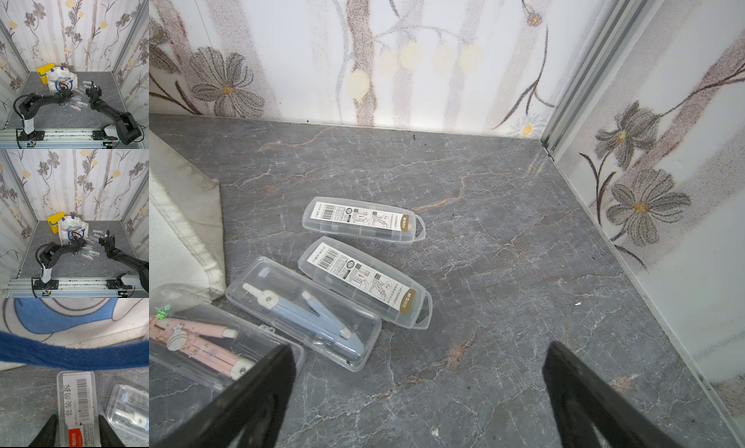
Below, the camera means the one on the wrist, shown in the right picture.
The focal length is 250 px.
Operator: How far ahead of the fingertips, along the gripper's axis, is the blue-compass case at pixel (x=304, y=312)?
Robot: About 10.9 centimetres, forward only.
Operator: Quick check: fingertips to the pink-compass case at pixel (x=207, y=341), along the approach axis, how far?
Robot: About 7.7 centimetres, forward only.
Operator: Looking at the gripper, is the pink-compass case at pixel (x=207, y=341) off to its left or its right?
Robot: Left, judging by the image.
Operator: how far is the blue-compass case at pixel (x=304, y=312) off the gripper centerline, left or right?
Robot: It comes to 10.4 centimetres to the left.
